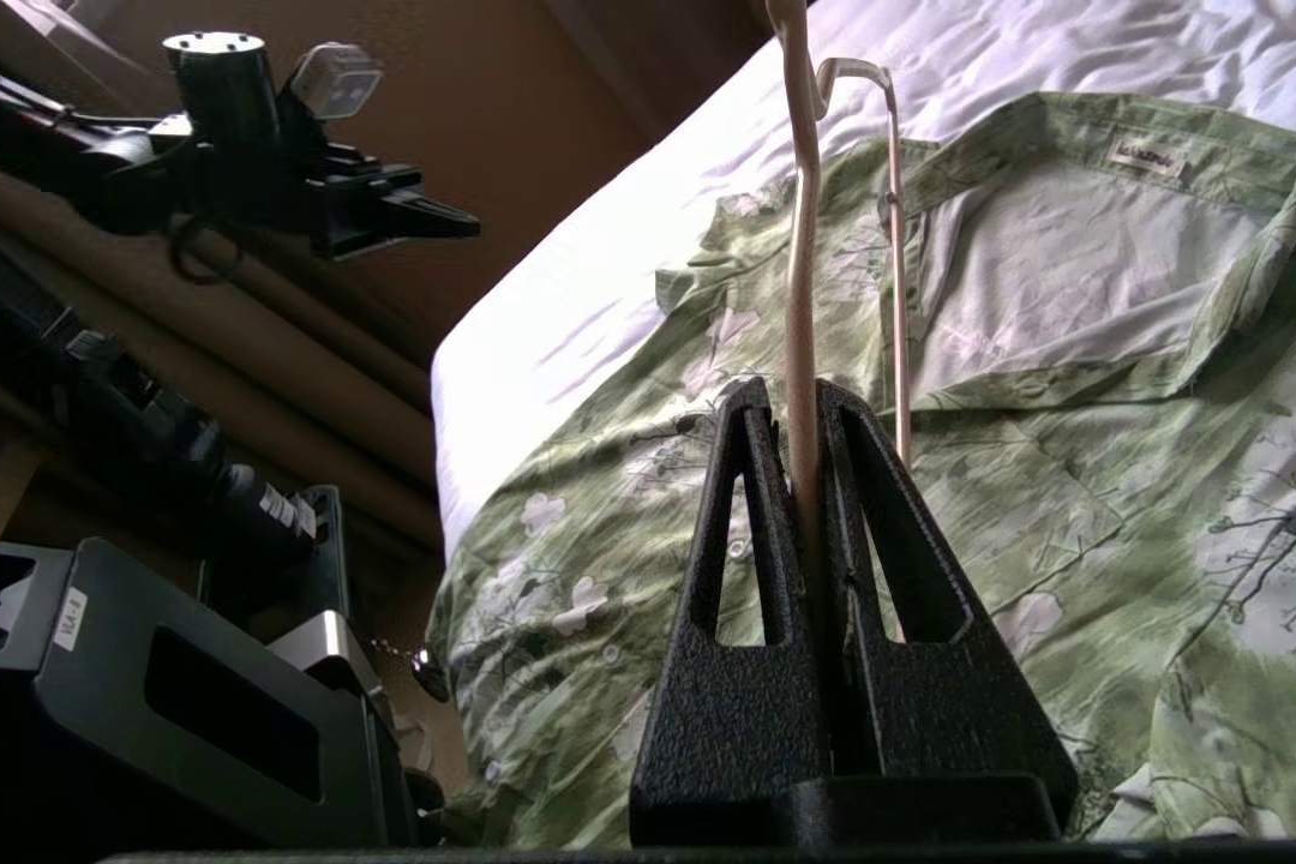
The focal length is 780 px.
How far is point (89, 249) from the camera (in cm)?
120.7
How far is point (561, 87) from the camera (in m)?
1.59
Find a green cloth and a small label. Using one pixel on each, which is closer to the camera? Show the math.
Green cloth: pixel (1209, 409), depth ≈ 37.4 cm
Small label: pixel (1140, 154), depth ≈ 46.7 cm
Comparison: 37.4 < 46.7
Closer to the camera: green cloth
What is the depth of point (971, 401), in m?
0.44
